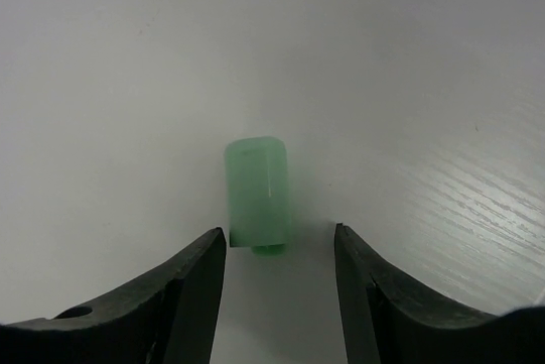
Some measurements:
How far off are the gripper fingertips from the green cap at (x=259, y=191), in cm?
2.1 cm

